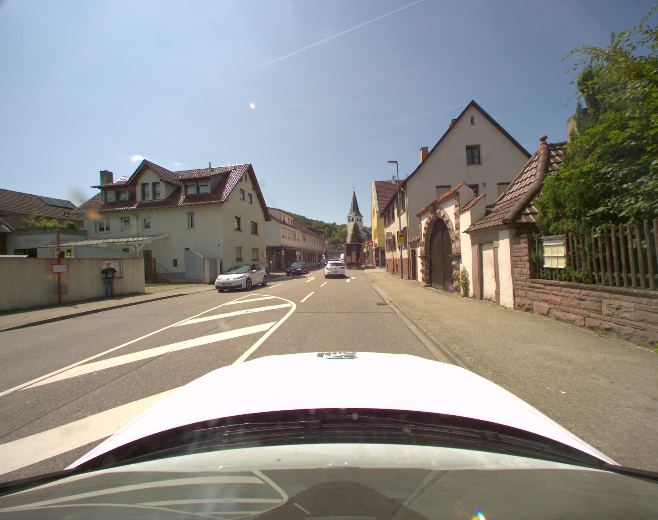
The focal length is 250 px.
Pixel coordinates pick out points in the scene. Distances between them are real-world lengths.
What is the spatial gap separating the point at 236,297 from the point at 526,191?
1109 centimetres

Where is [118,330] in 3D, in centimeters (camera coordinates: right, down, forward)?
(-517, 170, 593)

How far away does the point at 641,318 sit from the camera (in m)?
3.61

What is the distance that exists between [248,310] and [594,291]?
26.1 ft

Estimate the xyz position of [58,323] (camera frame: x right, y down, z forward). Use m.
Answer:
(-7.96, 1.84, 7.10)

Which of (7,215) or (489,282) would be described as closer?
(489,282)

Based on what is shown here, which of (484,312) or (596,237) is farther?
(484,312)

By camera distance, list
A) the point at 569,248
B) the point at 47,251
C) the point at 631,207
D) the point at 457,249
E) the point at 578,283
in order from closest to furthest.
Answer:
the point at 631,207 < the point at 578,283 < the point at 569,248 < the point at 457,249 < the point at 47,251

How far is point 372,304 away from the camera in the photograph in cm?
846

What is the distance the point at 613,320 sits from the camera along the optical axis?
3.96 m

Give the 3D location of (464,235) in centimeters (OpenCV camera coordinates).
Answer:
(472, -82, 884)

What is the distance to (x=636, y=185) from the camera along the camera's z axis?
12.5 ft

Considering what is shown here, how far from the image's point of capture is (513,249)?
6274mm

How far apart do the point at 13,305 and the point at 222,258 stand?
1275 cm

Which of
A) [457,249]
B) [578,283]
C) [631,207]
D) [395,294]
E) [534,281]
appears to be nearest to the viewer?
[631,207]

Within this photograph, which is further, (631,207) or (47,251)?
(47,251)

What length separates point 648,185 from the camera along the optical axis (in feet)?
11.4

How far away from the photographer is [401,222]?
19.1 meters

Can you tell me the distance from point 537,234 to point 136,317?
11.0 metres

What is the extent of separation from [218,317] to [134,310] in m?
4.20

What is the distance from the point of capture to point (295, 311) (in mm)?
7395

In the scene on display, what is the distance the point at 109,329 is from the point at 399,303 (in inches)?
313

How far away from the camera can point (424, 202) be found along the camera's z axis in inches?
655
